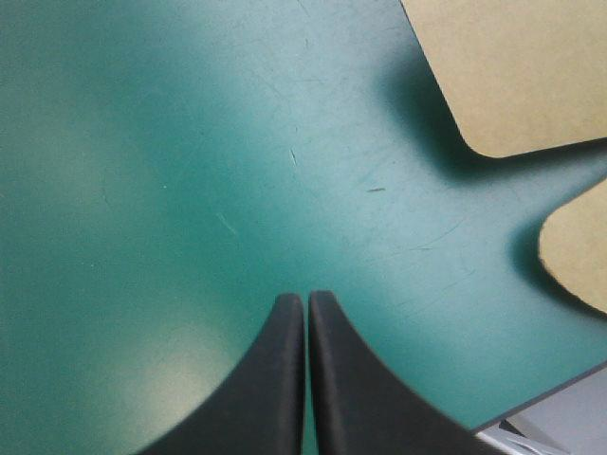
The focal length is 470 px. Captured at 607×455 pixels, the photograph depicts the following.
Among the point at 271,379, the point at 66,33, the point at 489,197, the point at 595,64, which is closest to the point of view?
the point at 271,379

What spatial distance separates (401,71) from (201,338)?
0.19 m

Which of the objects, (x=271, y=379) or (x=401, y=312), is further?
(x=401, y=312)

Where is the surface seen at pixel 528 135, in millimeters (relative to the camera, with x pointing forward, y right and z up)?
(219, 106, 32)

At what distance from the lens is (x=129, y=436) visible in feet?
0.85

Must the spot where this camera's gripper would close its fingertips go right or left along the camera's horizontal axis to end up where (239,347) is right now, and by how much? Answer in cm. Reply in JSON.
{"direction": "left", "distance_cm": 3.5}

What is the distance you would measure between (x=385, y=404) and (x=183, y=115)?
9.81 inches

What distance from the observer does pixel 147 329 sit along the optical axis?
0.27 metres

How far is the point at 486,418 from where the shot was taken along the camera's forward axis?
23.9cm

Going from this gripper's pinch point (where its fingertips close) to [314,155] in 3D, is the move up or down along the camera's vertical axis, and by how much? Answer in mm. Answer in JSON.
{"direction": "up", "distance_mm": 60}

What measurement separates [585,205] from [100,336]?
0.27m

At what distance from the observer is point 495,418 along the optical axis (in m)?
0.24

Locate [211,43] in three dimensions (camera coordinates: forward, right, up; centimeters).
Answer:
(29.5, -5.5, 10.1)

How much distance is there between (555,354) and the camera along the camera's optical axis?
0.785 ft

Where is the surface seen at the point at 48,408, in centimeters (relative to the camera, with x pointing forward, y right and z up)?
(26.9, -14.2, -11.6)

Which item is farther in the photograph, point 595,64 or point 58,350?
point 58,350

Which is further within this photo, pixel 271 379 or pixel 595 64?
pixel 595 64

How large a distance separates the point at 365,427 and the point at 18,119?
318 mm

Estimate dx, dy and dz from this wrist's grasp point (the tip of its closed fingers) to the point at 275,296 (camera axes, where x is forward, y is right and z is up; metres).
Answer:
(0.142, -0.015, -0.020)

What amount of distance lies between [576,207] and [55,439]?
30.9cm

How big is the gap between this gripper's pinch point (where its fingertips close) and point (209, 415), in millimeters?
54

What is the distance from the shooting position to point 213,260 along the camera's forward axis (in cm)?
27.1

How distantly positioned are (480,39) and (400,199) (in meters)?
0.09

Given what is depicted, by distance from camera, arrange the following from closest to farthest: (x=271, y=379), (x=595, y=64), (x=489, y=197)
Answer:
(x=271, y=379) < (x=595, y=64) < (x=489, y=197)

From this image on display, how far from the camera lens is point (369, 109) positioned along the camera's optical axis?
27.4cm

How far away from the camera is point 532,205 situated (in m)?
0.25

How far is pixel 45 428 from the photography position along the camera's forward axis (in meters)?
0.27
